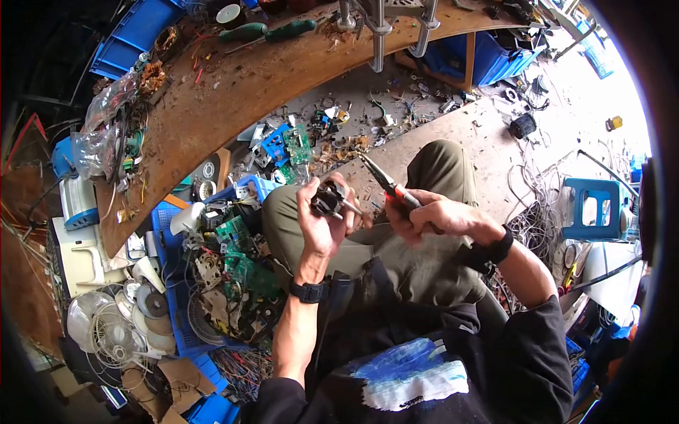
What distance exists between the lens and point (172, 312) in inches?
32.12

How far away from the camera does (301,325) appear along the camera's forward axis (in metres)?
0.33

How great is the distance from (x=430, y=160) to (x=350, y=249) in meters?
0.28

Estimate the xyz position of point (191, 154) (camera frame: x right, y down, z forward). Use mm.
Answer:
(-243, -105, 328)

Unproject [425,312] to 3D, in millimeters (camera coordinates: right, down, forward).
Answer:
(192, 191, 353)

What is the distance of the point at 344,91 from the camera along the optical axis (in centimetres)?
99.3

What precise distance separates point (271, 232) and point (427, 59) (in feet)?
3.49

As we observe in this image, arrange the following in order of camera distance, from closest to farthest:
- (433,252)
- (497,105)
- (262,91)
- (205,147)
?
1. (262,91)
2. (205,147)
3. (433,252)
4. (497,105)

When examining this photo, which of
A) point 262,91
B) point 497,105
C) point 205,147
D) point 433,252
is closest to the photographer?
point 262,91

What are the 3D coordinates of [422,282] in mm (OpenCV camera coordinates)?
(189, 138, 380)

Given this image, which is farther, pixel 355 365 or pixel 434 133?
pixel 434 133

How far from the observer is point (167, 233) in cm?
94.3

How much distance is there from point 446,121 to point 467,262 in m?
0.83

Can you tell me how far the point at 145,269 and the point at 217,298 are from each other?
23.03 inches

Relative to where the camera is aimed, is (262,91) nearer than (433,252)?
Yes

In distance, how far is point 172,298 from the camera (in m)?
0.84

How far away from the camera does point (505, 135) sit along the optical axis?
795 mm

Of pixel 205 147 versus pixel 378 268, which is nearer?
pixel 205 147

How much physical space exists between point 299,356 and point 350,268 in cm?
20.4

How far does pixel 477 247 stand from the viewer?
0.29 meters

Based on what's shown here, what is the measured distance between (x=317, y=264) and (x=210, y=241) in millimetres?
491

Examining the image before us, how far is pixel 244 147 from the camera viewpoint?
108.1cm

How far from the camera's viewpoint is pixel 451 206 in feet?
0.83
